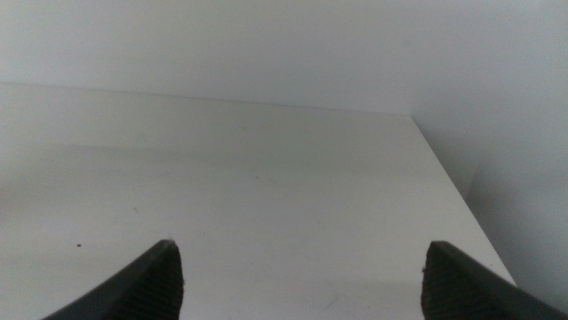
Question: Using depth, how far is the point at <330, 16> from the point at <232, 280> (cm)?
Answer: around 42.0 centimetres

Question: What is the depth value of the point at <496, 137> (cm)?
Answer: around 66.7 centimetres

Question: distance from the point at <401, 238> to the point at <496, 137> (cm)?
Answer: around 38.5 centimetres

